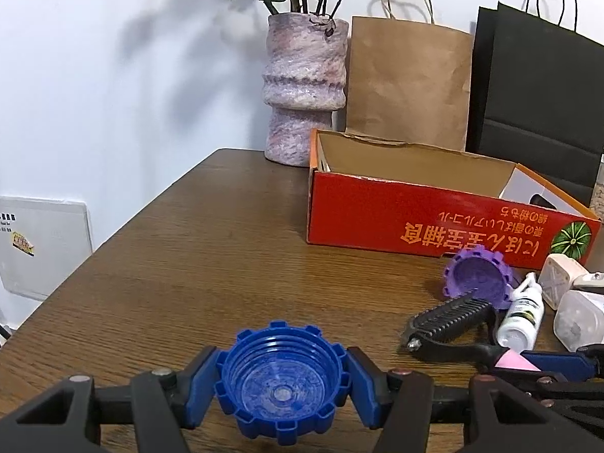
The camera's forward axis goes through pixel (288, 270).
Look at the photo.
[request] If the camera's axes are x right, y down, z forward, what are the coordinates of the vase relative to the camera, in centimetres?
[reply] (2.9, -25.3, 50.5)
